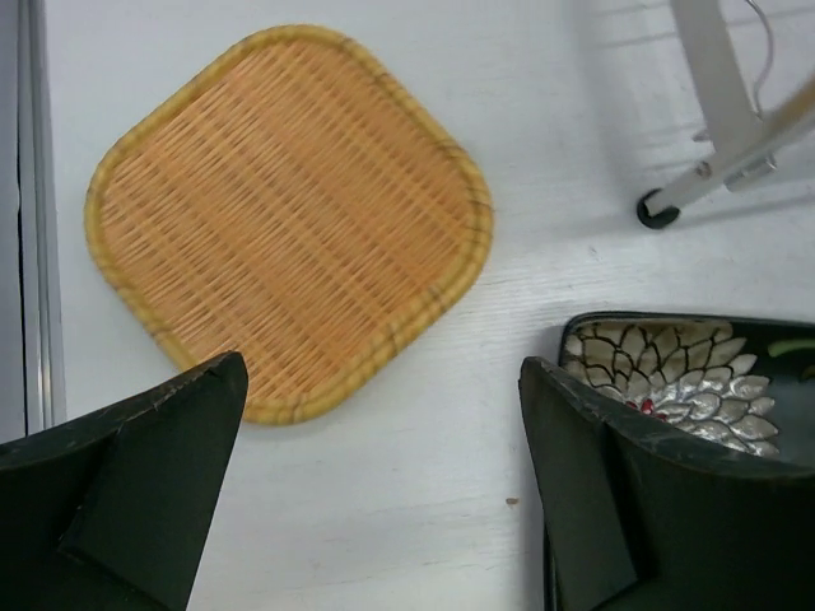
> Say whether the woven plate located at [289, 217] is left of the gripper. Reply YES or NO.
YES
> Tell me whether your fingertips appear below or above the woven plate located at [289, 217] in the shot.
below
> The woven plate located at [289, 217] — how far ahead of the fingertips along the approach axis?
0.149 meters
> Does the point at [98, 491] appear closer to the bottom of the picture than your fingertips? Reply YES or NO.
YES
